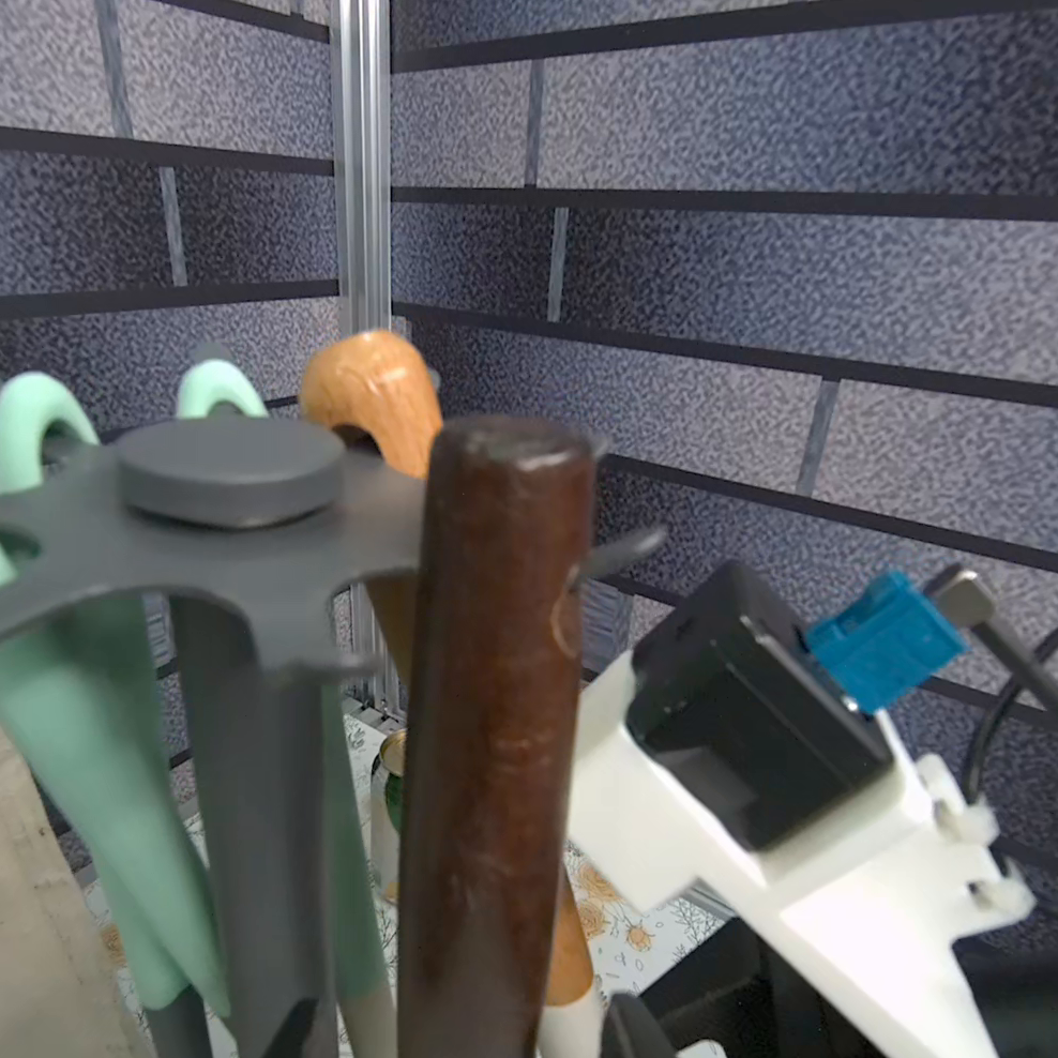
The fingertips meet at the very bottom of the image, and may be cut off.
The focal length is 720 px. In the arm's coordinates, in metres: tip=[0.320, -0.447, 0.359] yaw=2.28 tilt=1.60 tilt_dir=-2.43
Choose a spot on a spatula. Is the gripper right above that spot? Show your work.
Spatula: at (495, 707)
Where the gripper would land: (455, 1029)
Error right in the picture ≈ 0.003 m
Error up in the picture ≈ 0.001 m
Picture right, in the arm's axes = (cos(yaw), sin(yaw)) = (cos(2.28), sin(2.28)) = (-0.651, 0.759)
Picture up, in the arm's axes = (-sin(yaw), cos(yaw)) = (-0.759, -0.651)
Move = error right × picture right + error up × picture up = 0.003 × (-0.651, 0.759) + 0.001 × (-0.759, -0.651) = (-0.003, 0.002) m
New position = tip + move = (0.320, -0.447) + (-0.003, 0.002) = (0.317, -0.445) m
Length of the move = √((-0.003)² + 0.002²) = 0.004 m
Lined up (within 0.02 m)? 0.004 < 0.02, so yes
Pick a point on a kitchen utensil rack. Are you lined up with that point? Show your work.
Kitchen utensil rack: at (232, 484)
Where the gripper would land: (455, 1029)
Error right in the picture ≈ -0.025 m
Error up in the picture ≈ 0.012 m
Picture right, in the arm's axes = (cos(yaw), sin(yaw)) = (cos(2.28), sin(2.28)) = (-0.651, 0.759)
Picture up, in the arm's axes = (-sin(yaw), cos(yaw)) = (-0.759, -0.651)
Move = error right × picture right + error up × picture up = -0.025 × (-0.651, 0.759) + 0.012 × (-0.759, -0.651) = (0.007, -0.027) m
New position = tip + move = (0.320, -0.447) + (0.007, -0.027) = (0.327, -0.474) m
Length of the move = √(0.007² + (-0.027)²) = 0.028 m
Lined up (within 0.02 m)? 0.028 ≥ 0.02, so no
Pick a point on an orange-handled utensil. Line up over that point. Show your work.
Orange-handled utensil: at (372, 407)
Where the gripper would land: (455, 1029)
Error right in the picture ≈ -0.014 m
Error up in the picture ≈ 0.045 m
Picture right, in the arm's axes = (cos(yaw), sin(yaw)) = (cos(2.28), sin(2.28)) = (-0.651, 0.759)
Picture up, in the arm's axes = (-sin(yaw), cos(yaw)) = (-0.759, -0.651)
Move = error right × picture right + error up × picture up = -0.014 × (-0.651, 0.759) + 0.045 × (-0.759, -0.651) = (-0.025, -0.040) m
New position = tip + move = (0.320, -0.447) + (-0.025, -0.040) = (0.295, -0.487) m
Length of the move = √((-0.025)² + (-0.040)²) = 0.047 m
Lined up before moving (within 0.02 m)? 0.047 ≥ 0.02, so no
